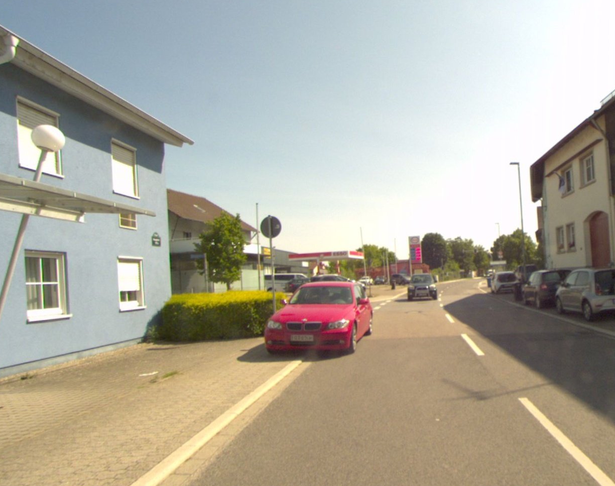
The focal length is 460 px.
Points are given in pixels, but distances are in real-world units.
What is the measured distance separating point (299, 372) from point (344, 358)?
115 cm

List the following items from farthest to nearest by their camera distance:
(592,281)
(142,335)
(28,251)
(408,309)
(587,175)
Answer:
1. (408,309)
2. (587,175)
3. (142,335)
4. (592,281)
5. (28,251)

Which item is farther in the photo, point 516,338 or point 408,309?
point 408,309

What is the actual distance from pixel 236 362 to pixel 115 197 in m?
5.24

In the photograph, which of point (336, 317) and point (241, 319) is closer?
point (336, 317)

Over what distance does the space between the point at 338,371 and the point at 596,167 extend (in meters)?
15.1

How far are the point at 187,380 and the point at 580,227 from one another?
704 inches

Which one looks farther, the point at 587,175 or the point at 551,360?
the point at 587,175

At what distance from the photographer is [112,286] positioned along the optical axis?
472 inches

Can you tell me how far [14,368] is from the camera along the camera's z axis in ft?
30.7

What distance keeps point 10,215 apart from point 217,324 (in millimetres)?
6630

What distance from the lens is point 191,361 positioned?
1032 centimetres

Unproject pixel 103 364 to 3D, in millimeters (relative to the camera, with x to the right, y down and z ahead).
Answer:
(-4009, 2588, 10978)

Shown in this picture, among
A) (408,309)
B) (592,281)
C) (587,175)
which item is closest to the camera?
(592,281)

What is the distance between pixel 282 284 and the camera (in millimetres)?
42873

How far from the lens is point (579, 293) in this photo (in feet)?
37.9

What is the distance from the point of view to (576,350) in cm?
809

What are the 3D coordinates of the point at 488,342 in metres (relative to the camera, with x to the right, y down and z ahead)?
(4.28, 2.35, 9.98)

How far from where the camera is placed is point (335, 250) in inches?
2314

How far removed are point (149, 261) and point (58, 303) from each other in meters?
3.05

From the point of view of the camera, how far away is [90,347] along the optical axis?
11.1 m

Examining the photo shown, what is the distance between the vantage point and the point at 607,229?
53.6 feet

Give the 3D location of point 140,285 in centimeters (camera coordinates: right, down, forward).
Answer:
(-389, 114, 1305)
